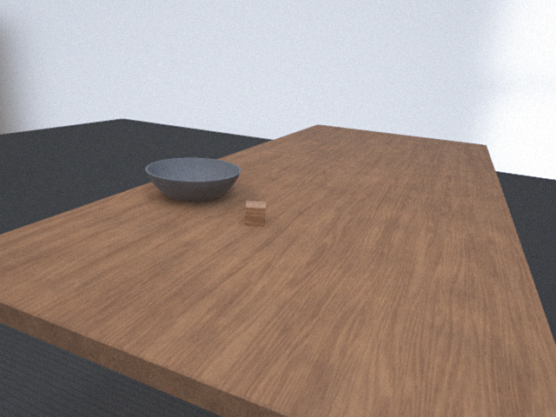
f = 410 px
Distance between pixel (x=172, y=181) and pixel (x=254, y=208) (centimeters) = 14.6
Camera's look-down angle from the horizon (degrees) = 20
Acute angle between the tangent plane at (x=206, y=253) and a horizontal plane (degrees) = 0
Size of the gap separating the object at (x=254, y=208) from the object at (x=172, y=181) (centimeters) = 6.3
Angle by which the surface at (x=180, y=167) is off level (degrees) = 61
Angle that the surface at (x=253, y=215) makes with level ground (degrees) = 90
